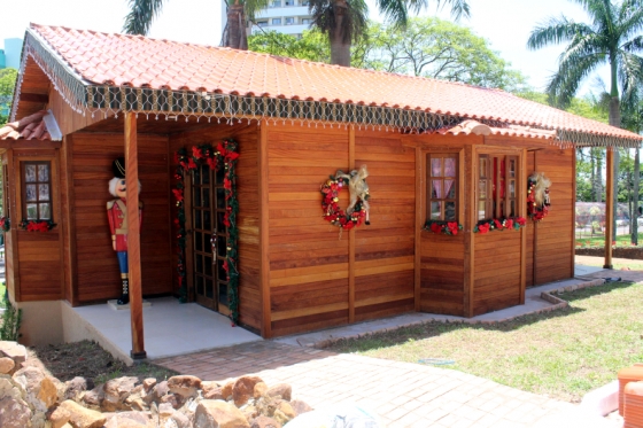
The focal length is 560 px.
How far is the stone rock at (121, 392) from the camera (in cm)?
418.4
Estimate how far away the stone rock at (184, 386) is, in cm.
416.4
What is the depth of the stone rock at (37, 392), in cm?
371.1
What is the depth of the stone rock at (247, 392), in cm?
403.9
